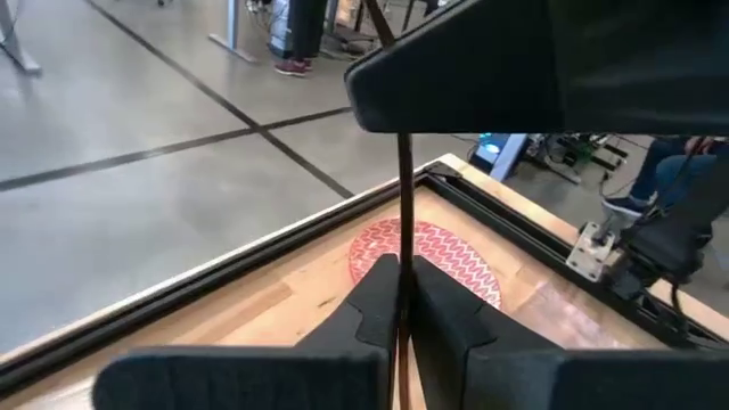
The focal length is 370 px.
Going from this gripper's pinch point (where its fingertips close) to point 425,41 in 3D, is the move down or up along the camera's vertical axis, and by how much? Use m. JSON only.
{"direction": "up", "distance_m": 0.050}

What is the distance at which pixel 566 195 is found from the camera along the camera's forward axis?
284.5cm

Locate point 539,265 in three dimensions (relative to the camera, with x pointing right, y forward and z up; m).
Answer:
(0.286, 0.611, -0.096)

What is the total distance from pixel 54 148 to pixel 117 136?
28.8cm

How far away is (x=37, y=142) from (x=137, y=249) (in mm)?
921

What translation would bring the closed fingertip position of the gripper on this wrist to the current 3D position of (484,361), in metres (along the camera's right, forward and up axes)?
(0.007, -0.057, -0.003)

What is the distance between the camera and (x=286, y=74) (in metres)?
3.338

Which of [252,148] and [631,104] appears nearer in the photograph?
[631,104]

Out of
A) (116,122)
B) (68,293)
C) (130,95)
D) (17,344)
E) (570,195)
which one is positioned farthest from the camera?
(570,195)

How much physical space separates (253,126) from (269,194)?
744 mm

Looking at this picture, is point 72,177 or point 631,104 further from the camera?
point 72,177

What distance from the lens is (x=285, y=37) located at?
141.77 inches

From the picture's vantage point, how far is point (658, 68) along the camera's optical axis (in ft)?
0.225

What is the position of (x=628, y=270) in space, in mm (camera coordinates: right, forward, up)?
(388, 543, -92)

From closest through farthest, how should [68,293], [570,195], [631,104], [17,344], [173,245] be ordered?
[631,104], [17,344], [68,293], [173,245], [570,195]

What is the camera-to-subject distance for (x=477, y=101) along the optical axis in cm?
7.1

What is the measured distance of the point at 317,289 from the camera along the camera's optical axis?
0.460 meters

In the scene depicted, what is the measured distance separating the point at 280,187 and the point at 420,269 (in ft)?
6.360

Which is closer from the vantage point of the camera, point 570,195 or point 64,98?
point 64,98

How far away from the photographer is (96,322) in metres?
0.344

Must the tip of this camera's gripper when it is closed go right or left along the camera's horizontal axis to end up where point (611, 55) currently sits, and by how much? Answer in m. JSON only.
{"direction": "right", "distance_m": 0.036}

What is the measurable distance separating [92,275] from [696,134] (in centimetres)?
158.6

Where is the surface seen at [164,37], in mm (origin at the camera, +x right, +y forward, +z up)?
(-1832, 3303, 1551)

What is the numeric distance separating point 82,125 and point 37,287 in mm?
1149

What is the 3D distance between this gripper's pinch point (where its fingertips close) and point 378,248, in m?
0.420

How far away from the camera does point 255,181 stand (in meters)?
1.958

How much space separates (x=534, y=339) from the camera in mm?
61
